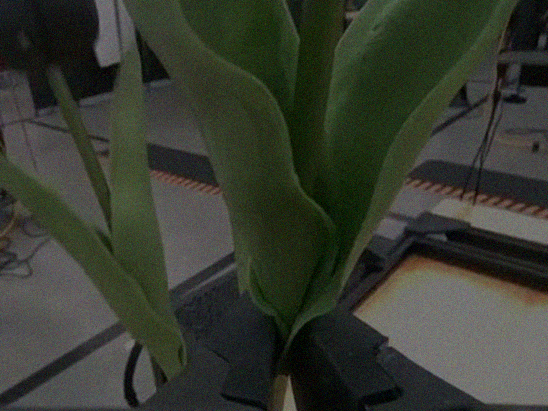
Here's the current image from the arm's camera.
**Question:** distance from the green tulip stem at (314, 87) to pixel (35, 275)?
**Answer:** roughly 2.40m

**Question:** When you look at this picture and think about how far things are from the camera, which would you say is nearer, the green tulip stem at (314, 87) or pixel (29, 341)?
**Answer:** the green tulip stem at (314, 87)

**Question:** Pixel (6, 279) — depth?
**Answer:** roughly 2.14m

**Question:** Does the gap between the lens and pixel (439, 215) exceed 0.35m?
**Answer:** yes

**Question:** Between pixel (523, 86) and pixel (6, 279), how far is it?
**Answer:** roughly 2.15m

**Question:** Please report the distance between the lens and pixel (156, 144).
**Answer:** roughly 3.97m

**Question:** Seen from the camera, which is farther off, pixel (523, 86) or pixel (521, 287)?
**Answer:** pixel (523, 86)

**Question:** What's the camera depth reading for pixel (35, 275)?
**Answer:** roughly 2.17m

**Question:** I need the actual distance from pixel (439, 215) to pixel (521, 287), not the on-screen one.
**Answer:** roughly 0.15m

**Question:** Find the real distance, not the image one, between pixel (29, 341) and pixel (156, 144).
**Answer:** roughly 2.45m

